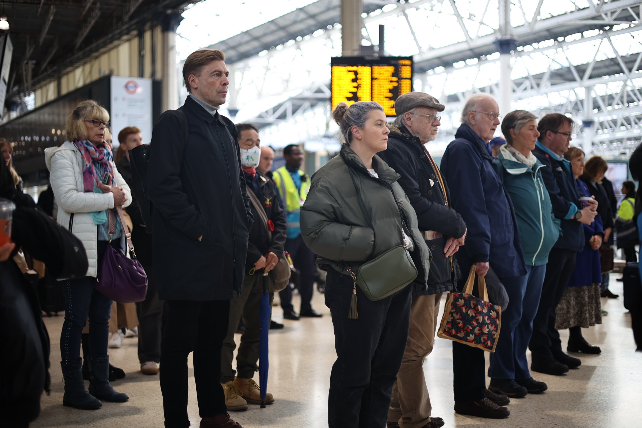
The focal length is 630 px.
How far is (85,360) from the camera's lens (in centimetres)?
414

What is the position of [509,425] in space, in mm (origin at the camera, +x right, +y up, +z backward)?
(1007, -1132, -3359)

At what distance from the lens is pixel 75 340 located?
357cm

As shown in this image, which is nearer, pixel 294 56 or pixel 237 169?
pixel 237 169

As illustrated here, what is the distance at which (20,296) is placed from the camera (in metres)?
2.01

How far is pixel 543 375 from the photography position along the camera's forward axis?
4.50 metres

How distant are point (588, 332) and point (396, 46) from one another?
15223 mm

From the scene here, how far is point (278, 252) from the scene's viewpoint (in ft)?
12.5

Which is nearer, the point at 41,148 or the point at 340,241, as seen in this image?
the point at 340,241

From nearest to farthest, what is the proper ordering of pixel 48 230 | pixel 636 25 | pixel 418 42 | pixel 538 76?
pixel 48 230, pixel 636 25, pixel 418 42, pixel 538 76

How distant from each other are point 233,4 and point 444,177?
1490cm

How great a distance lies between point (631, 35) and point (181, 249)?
58.0 feet

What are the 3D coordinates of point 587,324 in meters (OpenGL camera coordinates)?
(2.23, -0.93, -5.27)

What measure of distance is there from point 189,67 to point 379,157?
1.00m

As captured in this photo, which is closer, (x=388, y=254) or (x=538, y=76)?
(x=388, y=254)

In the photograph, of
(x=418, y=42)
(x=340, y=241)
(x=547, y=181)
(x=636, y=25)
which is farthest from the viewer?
(x=418, y=42)

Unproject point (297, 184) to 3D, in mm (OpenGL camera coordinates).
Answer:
(-284, 356, -7629)

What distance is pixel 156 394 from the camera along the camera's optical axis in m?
3.91

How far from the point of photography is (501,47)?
1212 cm

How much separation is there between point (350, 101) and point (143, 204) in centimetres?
462

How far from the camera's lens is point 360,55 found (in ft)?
24.8

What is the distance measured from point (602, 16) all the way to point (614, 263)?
8.95 meters

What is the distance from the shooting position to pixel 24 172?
2155cm
